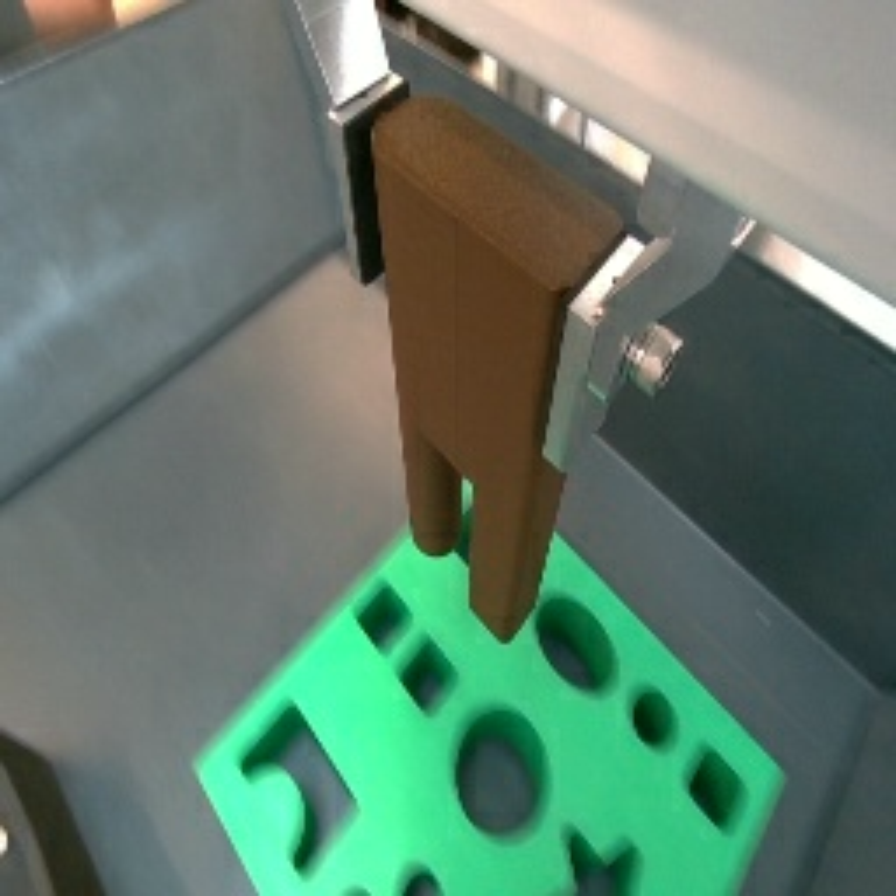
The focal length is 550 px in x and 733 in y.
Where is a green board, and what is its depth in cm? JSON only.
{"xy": [351, 729], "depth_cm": 31.8}
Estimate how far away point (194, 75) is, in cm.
44.8
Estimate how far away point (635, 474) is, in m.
0.46
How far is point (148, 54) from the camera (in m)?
0.42
